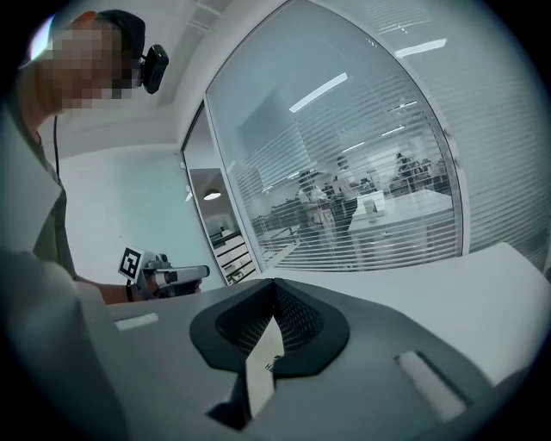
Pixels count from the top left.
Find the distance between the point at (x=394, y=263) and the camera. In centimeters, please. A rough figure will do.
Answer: The camera is separated from the point at (x=394, y=263) by 38 centimeters.
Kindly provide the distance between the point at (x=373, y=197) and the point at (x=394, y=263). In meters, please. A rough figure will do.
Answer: Taking depth into account, the point at (x=373, y=197) and the point at (x=394, y=263) are 0.27 meters apart.
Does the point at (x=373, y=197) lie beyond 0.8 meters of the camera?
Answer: nope
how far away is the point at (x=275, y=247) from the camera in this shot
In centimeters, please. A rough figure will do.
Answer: The camera is separated from the point at (x=275, y=247) by 77 centimeters.
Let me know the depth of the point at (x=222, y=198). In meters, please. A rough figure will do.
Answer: The camera sees the point at (x=222, y=198) at a depth of 2.34 meters.
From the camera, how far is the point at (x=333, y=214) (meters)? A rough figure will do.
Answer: The z-distance from the camera to the point at (x=333, y=214) is 0.52 meters.
